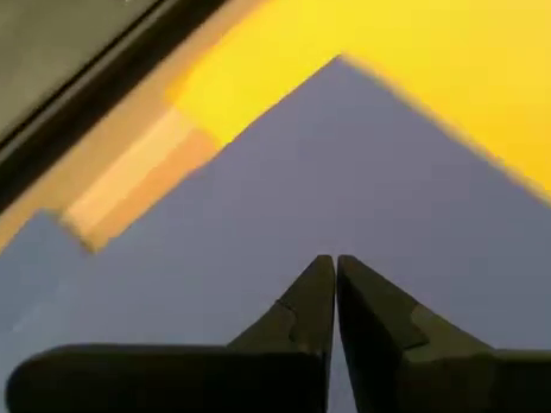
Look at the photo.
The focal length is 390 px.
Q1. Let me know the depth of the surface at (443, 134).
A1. roughly 16.0 centimeters

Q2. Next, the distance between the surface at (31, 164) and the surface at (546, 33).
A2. roughly 26.6 centimeters

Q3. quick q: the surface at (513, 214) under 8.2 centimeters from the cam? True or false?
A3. false

